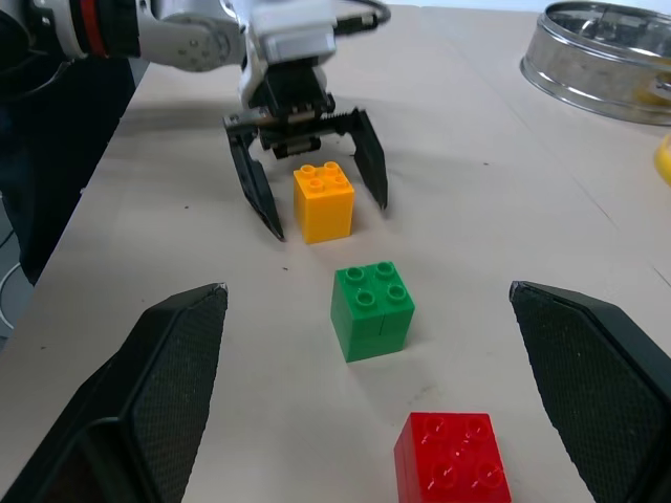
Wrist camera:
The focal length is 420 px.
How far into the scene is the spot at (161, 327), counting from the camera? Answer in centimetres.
7.1
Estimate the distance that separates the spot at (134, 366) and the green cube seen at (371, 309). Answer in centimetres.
12.9
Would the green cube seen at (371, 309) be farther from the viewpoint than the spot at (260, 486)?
yep
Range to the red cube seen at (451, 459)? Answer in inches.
5.5
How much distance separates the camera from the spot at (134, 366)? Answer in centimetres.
6.3
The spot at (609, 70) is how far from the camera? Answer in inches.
16.6
